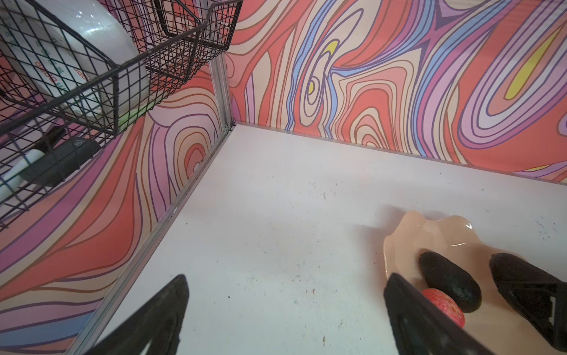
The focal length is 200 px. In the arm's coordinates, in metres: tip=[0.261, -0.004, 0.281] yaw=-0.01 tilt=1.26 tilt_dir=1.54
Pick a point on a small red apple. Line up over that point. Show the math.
Small red apple: pixel (444, 302)
Going straight down, the gripper lands: below the picture
Gap right in the picture ≈ 0.256 m
Gap up in the picture ≈ 0.053 m
Picture right, in the arm's axes = (cos(yaw), sin(yaw)) = (cos(-0.01), sin(-0.01)) = (1.000, -0.010)
Picture up, in the arm's axes = (-sin(yaw), cos(yaw)) = (0.010, 1.000)
Move = gap right × picture right + gap up × picture up = 0.256 × (1.000, -0.010) + 0.053 × (0.010, 1.000) = (0.257, 0.050) m
Target = tip + move = (0.261, -0.004) + (0.257, 0.050) = (0.518, 0.046) m
Distance to move = √(0.257² + 0.050²) = 0.262 m
Lined up already (within 0.02 m)? 0.262 ≥ 0.02, so no
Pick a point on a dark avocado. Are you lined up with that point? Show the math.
Dark avocado: pixel (446, 276)
Going straight down, the gripper lands: below the picture
Gap right in the picture ≈ 0.284 m
Gap up in the picture ≈ 0.088 m
Picture right, in the arm's axes = (cos(yaw), sin(yaw)) = (cos(-0.01), sin(-0.01)) = (1.000, -0.010)
Picture up, in the arm's axes = (-sin(yaw), cos(yaw)) = (0.010, 1.000)
Move = gap right × picture right + gap up × picture up = 0.284 × (1.000, -0.010) + 0.088 × (0.010, 1.000) = (0.285, 0.085) m
Target = tip + move = (0.261, -0.004) + (0.285, 0.085) = (0.546, 0.081) m
Distance to move = √(0.285² + 0.085²) = 0.297 m
Lined up (within 0.02 m)? 0.297 ≥ 0.02, so no
